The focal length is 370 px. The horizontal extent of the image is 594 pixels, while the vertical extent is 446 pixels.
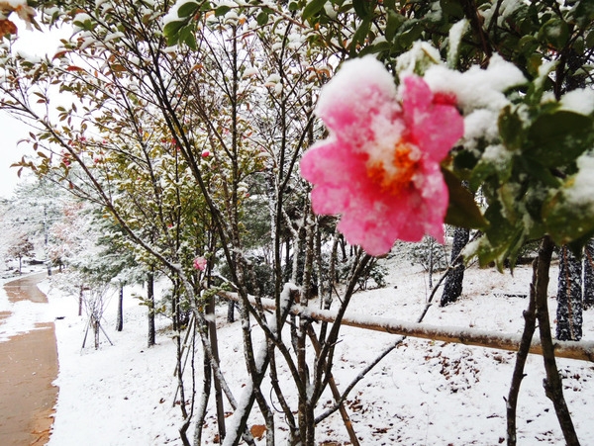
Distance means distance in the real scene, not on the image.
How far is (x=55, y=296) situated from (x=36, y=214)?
12.0m

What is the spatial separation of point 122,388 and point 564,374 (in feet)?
26.0

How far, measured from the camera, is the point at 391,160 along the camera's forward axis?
0.96 feet

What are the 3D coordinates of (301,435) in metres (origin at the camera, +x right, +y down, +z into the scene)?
(0.02, 0.85, 1.47)

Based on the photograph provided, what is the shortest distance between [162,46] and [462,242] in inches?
258

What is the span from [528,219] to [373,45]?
694 millimetres

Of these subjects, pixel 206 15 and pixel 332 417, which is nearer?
pixel 206 15

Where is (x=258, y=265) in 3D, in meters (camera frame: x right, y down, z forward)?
(-1.20, 1.34, 11.62)

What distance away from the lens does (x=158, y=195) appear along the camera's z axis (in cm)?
292

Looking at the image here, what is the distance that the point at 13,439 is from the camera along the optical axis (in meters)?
5.64

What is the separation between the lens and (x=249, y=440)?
6.91 ft

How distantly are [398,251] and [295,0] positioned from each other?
14.5 m

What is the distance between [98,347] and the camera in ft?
37.6

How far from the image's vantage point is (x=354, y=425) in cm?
446

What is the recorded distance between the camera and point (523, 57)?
1.04 meters

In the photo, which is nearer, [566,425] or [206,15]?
[566,425]

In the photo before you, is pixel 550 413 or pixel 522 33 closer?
pixel 522 33

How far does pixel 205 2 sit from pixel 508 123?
2.91 feet

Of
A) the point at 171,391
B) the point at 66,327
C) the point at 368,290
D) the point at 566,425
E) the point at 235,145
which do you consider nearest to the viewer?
the point at 566,425

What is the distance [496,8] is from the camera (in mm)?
811

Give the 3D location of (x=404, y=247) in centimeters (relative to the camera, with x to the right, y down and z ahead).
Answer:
(442, 102, 1515)

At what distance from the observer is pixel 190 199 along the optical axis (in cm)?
314

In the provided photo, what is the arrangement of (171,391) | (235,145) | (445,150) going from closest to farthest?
(445,150), (235,145), (171,391)
